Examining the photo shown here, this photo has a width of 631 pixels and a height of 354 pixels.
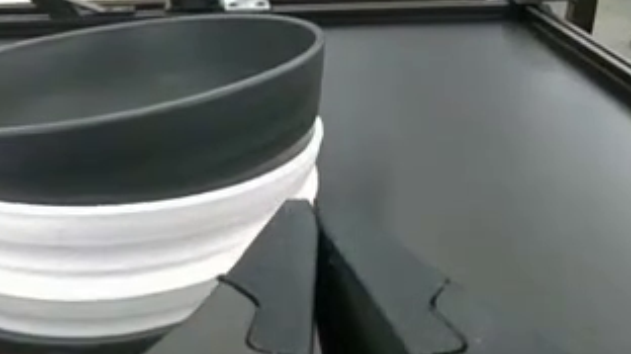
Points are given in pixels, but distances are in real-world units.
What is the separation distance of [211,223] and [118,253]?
0.03m

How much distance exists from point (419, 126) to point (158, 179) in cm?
34.6

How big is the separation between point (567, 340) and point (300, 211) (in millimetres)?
253

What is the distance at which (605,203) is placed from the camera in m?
0.41

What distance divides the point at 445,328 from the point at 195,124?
114 millimetres

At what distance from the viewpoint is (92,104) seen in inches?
10.97

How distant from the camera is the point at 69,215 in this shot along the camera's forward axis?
16.0cm

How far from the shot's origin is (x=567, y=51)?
0.63 metres

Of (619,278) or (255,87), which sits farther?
(619,278)

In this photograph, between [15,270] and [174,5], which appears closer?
[15,270]

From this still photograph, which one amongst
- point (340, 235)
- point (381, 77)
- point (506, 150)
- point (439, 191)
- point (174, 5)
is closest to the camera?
point (340, 235)

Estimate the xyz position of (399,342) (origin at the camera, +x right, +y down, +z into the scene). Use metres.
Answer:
(0.008, 0.016, 0.065)

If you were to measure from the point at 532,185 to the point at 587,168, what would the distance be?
46 millimetres

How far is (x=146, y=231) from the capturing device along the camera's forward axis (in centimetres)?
16.9

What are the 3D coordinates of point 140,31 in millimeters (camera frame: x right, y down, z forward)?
(-78, -64, 278)

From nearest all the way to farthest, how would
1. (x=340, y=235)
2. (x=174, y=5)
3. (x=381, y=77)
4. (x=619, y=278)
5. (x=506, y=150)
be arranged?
(x=340, y=235) → (x=619, y=278) → (x=506, y=150) → (x=381, y=77) → (x=174, y=5)

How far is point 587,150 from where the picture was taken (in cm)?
46.6

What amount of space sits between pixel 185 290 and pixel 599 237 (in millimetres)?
278

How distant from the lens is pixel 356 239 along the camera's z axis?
8.9 cm

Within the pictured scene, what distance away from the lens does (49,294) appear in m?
0.17

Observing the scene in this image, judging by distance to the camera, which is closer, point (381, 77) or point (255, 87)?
point (255, 87)

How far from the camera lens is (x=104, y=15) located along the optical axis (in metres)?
0.66

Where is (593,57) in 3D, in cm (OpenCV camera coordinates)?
(24.3, -10.7, 59.6)
